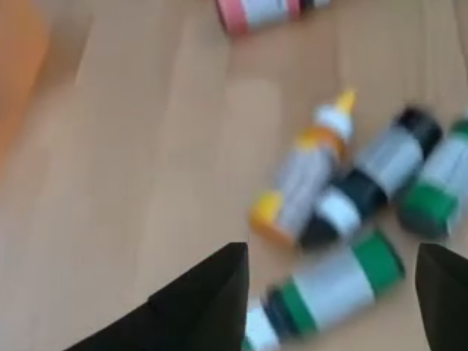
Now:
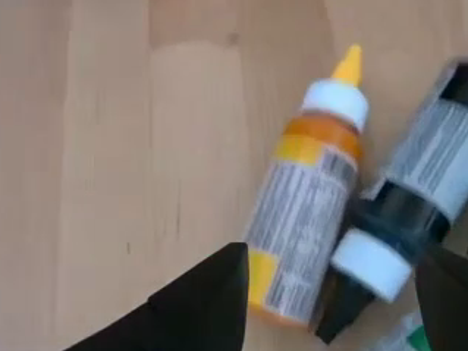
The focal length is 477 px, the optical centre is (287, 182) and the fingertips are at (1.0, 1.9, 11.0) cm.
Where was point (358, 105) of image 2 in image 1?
[347, 122]
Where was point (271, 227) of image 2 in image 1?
[282, 182]
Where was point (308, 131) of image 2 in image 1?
[313, 133]
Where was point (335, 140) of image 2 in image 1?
[328, 141]
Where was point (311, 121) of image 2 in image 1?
[316, 128]
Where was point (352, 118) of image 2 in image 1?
[342, 129]
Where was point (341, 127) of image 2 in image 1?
[333, 134]
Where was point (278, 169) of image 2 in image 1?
[292, 153]
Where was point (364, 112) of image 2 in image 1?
[350, 126]
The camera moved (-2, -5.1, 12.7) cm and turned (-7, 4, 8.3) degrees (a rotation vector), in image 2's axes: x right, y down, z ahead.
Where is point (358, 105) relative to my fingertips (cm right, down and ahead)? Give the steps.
Same point in image 1: (347, 122)
Lens distortion: small
Corrected for the turn = (347, 122) rotated by (7, -4, -8.3) degrees = (301, 56)
Disparity in x = 301 - 358 = -57 px
Pixels from centre = 301 - 287 = 14 px
Depth = (focal length * move right - pixels from centre * move ahead) / disparity = (477 * (-2) - 14 * 12.7) / (-57) = (-954 - 177.8) / (-57) = -1131.8 / (-57) = 19.9 cm
Right of the camera = (x - centre x) * depth / focal length = (358 - 287) * 19.9 / 477 = 3.0 cm
Down from the camera = (y - centre y) * depth / focal length = (105 - 182) * 19.9 / 477 = -3.2 cm
Offset = (right, down, depth) - fingertips = (3.0, -3.2, 19.9) - (1.0, 1.9, 11.0) = (2.0, -5.1, 8.9) cm
Between the fingers? no
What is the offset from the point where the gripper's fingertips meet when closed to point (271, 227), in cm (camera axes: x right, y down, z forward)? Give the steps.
Same point in image 1: (282, 182)
Lens distortion: small
Corrected for the turn = (282, 182) rotated by (7, -4, -8.3) degrees = (244, 127)
Disparity in y = 127 - 227 = -100 px
Pixels from centre = 127 - 182 = -55 px
Depth = (focal length * move down - pixels from centre * move ahead) / disparity = (477 * (-5.1) - (-55) * 12.7) / (-100) = (-2432.7 - (-698.5)) / (-100) = -1734.2 / (-100) = 17.3 cm
Right of the camera = (x - centre x) * depth / focal length = (271 - 287) * 17.3 / 477 = -0.6 cm
Down from the camera = (y - centre y) * depth / focal length = (227 - 182) * 17.3 / 477 = 1.6 cm
Offset = (right, down, depth) - fingertips = (-0.6, 1.6, 17.3) - (1.0, 1.9, 11.0) = (-1.6, -0.3, 6.3) cm
Between the fingers? no
